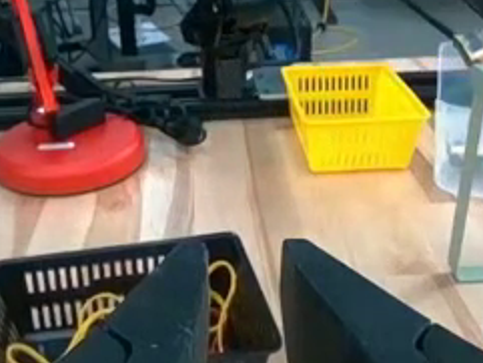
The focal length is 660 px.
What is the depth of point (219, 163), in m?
0.632
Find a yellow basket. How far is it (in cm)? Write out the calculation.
Pixel: (371, 133)
Opposite edges: (293, 118), (427, 118)
Size in the image = 427 - 293 = 134 px
True size ~ 11.6 cm
Distance = focal length * true size / size in the image = 660 * 11.6 / 134 = 57.1 cm
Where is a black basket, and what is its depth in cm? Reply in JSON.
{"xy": [39, 283], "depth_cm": 40.4}
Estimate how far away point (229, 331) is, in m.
0.390
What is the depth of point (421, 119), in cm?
56.8
